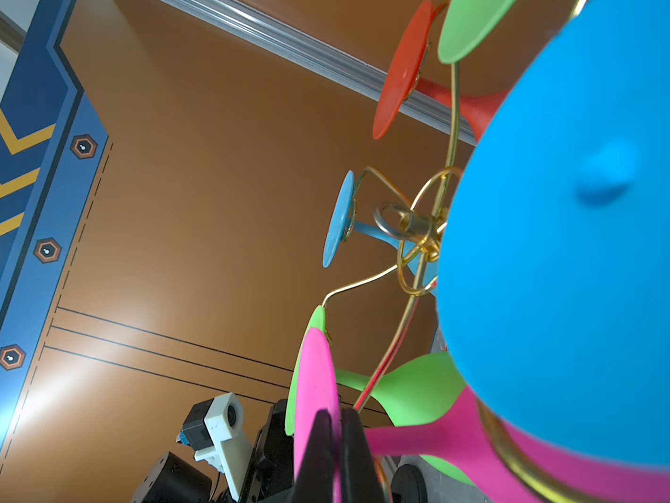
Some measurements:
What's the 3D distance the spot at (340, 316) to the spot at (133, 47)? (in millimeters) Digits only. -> 669
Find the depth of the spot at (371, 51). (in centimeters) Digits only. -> 64.1
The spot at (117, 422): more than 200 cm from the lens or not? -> nope
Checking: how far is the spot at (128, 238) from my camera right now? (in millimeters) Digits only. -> 635
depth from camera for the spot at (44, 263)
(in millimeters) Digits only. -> 609
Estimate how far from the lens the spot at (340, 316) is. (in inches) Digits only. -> 28.4
